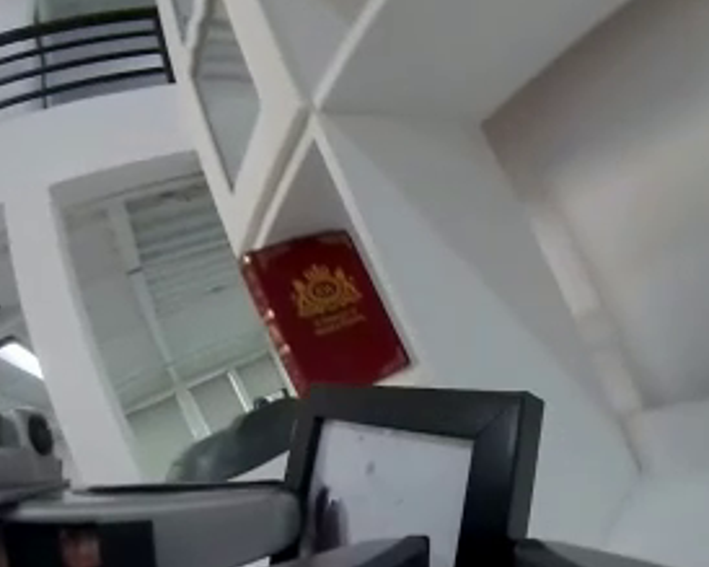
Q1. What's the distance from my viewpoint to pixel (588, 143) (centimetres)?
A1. 41.0cm

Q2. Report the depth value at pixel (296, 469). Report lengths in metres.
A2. 0.149m

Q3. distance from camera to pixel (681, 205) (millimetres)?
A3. 328mm

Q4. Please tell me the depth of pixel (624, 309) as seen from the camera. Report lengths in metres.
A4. 0.411m

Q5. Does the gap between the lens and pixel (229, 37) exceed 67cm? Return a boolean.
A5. false

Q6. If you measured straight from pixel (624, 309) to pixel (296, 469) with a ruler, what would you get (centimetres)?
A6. 44.9cm

